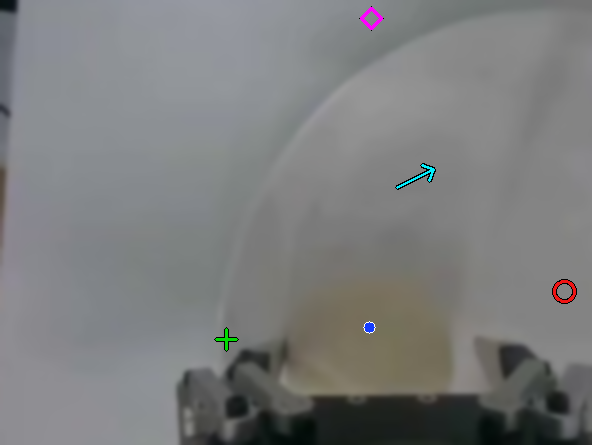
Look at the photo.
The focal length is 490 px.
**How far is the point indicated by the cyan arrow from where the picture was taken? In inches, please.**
Approximately 8.9 in.

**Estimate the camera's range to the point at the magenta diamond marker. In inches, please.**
Approximately 9.0 in.

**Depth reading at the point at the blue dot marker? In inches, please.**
Approximately 9.5 in.

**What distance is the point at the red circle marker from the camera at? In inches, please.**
Approximately 8.9 in.

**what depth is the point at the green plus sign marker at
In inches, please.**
Approximately 9.1 in.

